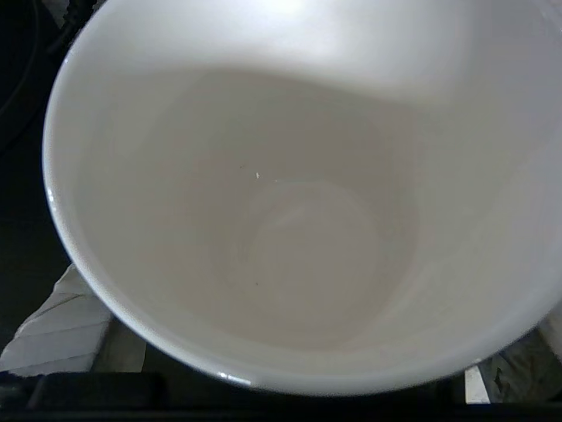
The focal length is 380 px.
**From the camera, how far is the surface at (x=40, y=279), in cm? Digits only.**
16.4

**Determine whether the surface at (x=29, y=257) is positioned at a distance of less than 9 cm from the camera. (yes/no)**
No

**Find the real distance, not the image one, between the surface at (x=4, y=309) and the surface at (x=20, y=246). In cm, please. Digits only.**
2.8

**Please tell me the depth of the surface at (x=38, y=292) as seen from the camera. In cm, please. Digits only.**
16.2

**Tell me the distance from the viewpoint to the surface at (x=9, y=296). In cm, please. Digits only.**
16.3

